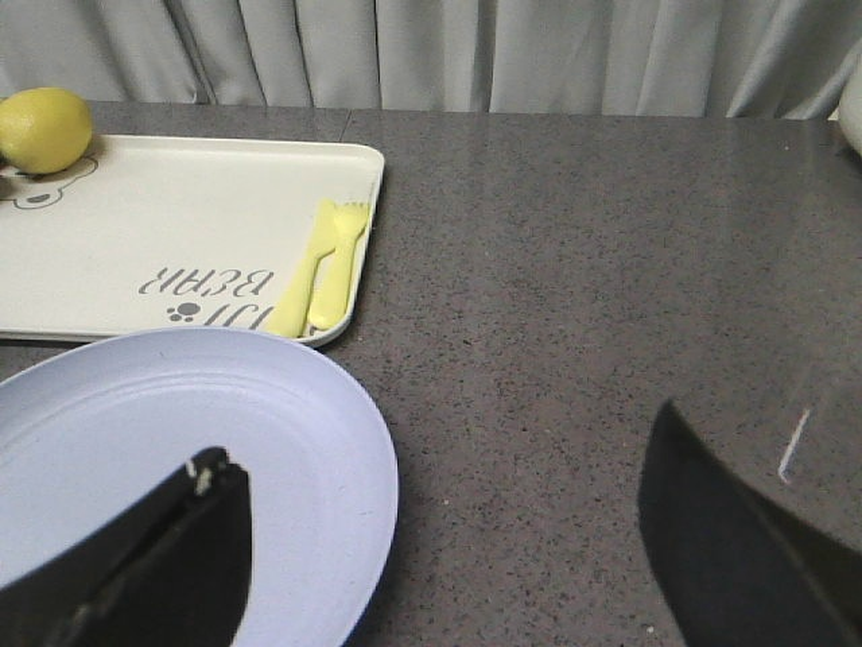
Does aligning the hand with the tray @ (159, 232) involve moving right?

No.

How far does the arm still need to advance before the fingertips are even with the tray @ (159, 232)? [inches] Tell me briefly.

About 15.1 inches.

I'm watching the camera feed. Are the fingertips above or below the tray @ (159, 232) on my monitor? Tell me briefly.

The fingertips appear below the tray @ (159, 232) in the photo.

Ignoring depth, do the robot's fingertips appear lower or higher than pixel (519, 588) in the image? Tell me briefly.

The robot's fingertips are higher in the image.

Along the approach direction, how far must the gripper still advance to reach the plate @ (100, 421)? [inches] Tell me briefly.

8.1 inches along the approach axis.

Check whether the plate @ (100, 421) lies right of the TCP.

No.

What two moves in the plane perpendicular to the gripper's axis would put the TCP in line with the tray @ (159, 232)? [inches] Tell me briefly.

Shift 8.0 inches left and 2.0 inches down.

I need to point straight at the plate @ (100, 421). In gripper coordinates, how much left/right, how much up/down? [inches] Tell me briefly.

Go 6.9 inches left and 4.2 inches down.

